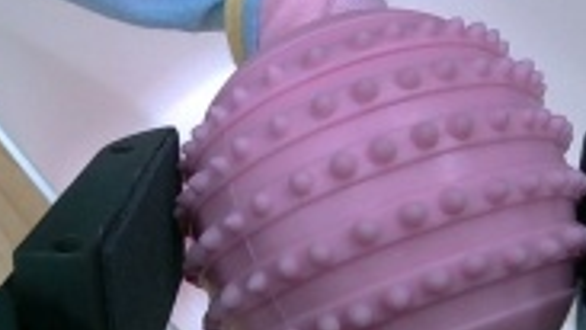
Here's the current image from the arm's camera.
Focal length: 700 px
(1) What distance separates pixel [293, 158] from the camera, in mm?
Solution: Pixel [293, 158] sits about 85 mm away.
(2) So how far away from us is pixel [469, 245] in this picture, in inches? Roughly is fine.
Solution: Approximately 3 in.
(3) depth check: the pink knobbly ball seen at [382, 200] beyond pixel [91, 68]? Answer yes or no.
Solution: No.
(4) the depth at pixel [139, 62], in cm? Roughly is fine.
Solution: It's roughly 30 cm from the lens.
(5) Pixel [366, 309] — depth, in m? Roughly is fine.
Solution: Its depth is about 0.08 m.
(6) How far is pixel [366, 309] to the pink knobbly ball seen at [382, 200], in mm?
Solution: Around 12 mm, point to point.
